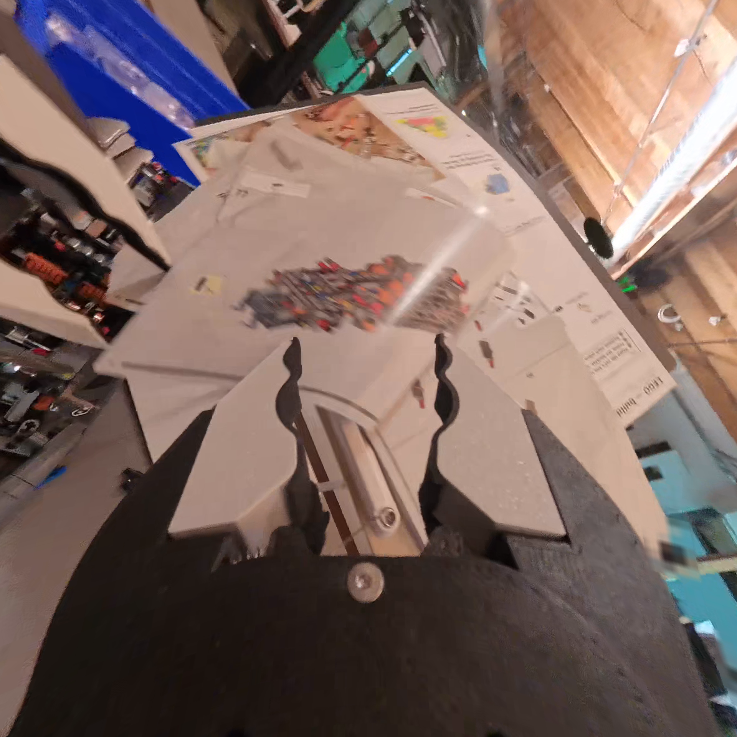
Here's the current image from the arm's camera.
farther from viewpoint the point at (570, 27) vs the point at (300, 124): the point at (570, 27)
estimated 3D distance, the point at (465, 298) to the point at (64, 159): 0.227 metres
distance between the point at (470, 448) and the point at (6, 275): 0.195 metres
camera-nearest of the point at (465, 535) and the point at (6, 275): the point at (465, 535)
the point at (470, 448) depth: 0.078 metres
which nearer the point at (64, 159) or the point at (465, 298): the point at (64, 159)
